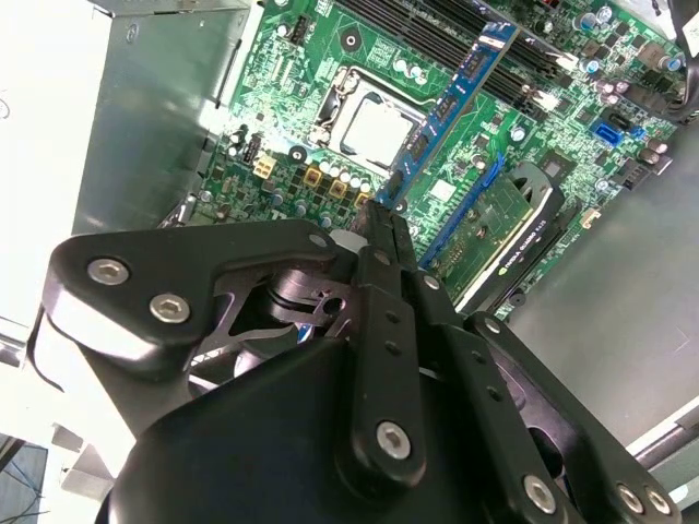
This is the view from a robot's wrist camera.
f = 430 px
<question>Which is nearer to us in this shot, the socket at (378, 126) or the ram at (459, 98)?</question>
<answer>the ram</answer>
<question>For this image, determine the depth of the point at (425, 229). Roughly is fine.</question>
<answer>roughly 30cm</answer>
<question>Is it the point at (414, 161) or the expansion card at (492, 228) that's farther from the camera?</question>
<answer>the expansion card at (492, 228)</answer>
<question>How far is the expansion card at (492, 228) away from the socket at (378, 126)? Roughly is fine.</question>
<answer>roughly 9cm</answer>
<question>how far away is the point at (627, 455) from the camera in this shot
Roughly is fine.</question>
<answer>roughly 9cm</answer>
